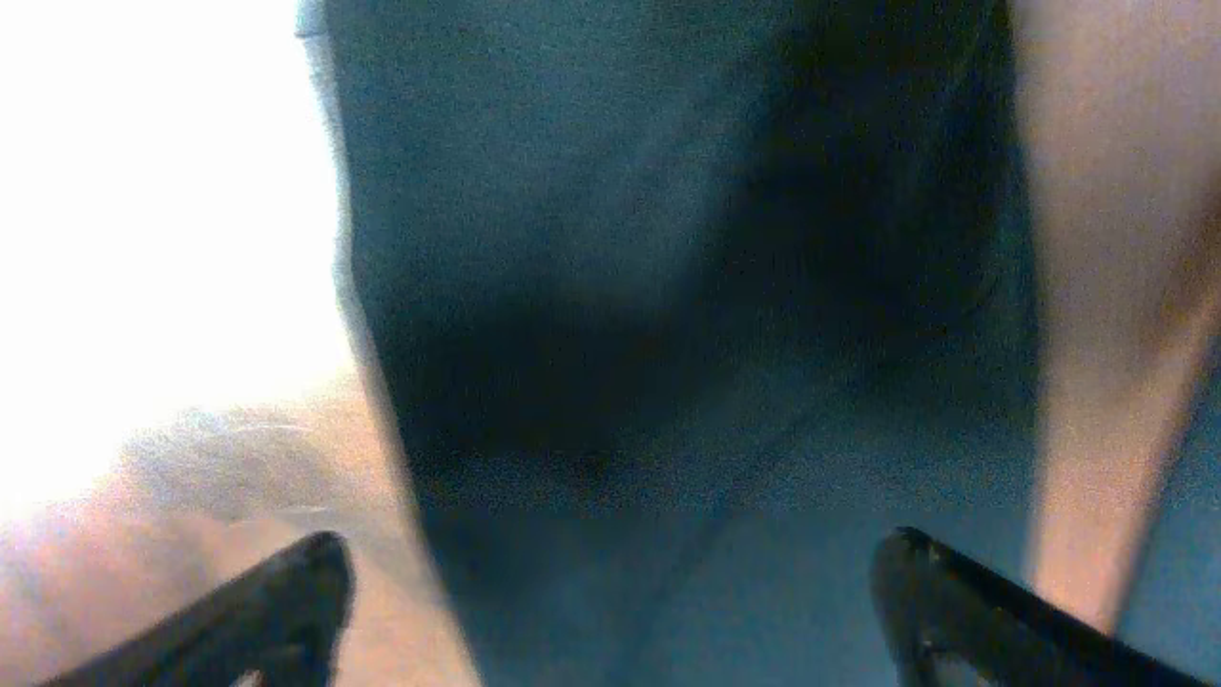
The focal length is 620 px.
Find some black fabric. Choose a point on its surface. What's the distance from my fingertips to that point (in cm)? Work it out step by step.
Where the fingertips would meet: at (609, 563), depth ≈ 9.5 cm
Black fabric: at (693, 277), depth ≈ 12.0 cm
Ahead = object depth − fingertip depth = 12.0 − 9.5 = 2.5 cm
Right of the fingertips ≈ 1.6 cm
Down from the fingertips ≈ -4.6 cm
Straight-line distance = √(ahead² + right² + down²) = √(2.5² + 1.6² + (-4.6)²) = 5.5 cm
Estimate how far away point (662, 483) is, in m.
0.137
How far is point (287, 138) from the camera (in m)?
0.100
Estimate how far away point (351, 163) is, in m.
0.103
